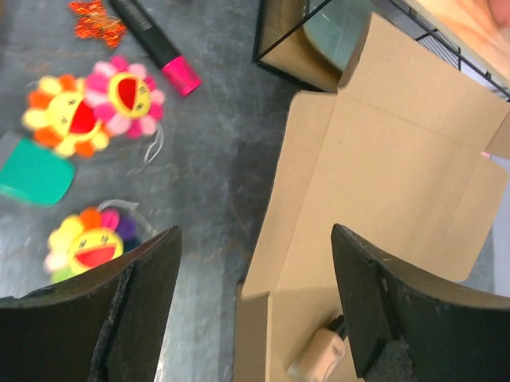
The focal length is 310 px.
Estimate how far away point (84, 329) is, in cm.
6.8
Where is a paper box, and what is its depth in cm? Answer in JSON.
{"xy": [381, 159], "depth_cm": 28.7}
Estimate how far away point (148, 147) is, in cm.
29.5
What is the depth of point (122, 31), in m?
0.287
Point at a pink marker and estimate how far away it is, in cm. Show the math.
Location: (139, 21)
Edge pixels: (145, 50), (164, 35)
Apparent size = √((164 - 145)² + (50 - 35)²) = 24 px
True size ≈ 2.3 cm
Distance = focal length × true size / apparent size = 310 × 2.3 / 24 = 29.7 cm
